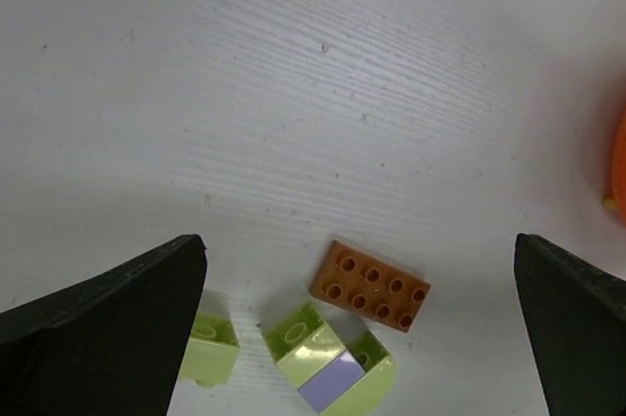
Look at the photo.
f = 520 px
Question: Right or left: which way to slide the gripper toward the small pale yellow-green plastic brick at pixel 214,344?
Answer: Left

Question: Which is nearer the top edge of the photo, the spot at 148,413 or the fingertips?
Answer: The fingertips

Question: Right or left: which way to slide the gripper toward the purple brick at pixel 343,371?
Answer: Left

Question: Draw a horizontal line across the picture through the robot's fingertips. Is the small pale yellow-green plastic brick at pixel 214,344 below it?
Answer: Yes

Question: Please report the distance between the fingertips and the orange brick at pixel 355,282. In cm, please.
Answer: 13.7 cm

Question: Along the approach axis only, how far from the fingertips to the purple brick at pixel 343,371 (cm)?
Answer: 1.3 cm

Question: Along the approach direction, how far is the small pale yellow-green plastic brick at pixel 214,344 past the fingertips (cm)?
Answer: 1.2 cm

